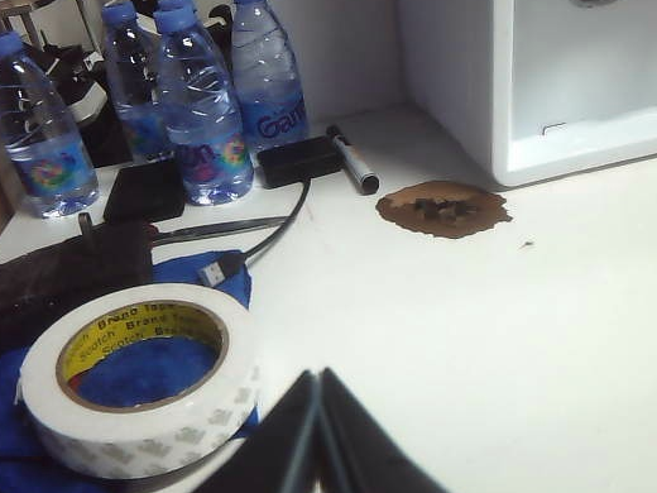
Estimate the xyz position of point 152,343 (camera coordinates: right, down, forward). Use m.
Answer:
(-0.101, 0.055, 0.326)

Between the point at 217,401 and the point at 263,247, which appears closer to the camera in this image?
the point at 217,401

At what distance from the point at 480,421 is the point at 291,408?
7.64 inches

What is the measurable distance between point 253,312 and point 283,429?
27.8 cm

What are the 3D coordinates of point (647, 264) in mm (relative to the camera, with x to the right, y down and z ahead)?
(194, 11, 354)

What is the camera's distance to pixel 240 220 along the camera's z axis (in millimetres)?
488

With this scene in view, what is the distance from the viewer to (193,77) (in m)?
0.475

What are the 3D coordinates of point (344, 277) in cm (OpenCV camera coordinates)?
(1.1, 2.2, 39.8)

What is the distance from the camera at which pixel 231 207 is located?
515mm

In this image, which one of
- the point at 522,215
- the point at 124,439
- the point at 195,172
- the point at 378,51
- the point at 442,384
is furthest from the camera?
the point at 378,51

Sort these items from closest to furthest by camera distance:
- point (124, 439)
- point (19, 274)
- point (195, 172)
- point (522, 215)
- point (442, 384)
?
point (124, 439) < point (442, 384) < point (19, 274) < point (522, 215) < point (195, 172)

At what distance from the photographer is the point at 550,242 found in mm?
392

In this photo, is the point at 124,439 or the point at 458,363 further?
the point at 458,363

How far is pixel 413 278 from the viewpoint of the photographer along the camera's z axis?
38.3 centimetres

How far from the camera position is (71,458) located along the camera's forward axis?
0.851 ft

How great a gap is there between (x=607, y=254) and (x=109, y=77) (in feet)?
1.597

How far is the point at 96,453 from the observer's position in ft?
0.835

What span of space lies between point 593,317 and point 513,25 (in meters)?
0.202

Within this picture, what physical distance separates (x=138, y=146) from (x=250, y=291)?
0.287m

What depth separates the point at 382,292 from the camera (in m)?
0.376

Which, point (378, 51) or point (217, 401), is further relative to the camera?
point (378, 51)

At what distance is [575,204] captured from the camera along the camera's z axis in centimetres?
42.4

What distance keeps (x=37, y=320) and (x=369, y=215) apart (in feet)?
0.827
